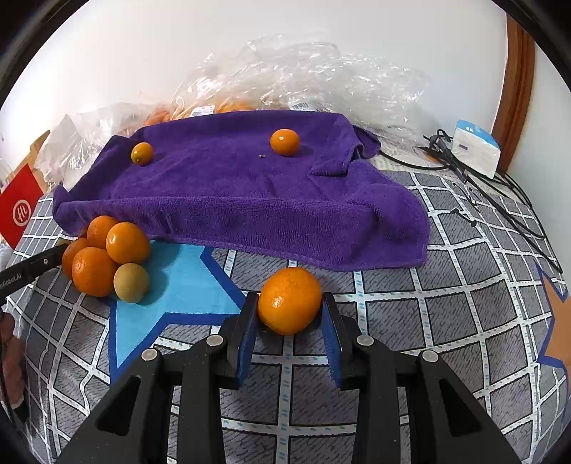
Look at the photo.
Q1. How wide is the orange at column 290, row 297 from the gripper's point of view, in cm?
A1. Approximately 3.0 cm.

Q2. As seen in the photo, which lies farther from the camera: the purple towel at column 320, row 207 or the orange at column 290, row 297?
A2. The purple towel sits farther back.

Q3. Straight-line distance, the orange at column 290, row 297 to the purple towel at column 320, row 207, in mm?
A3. About 55 mm, straight-line.

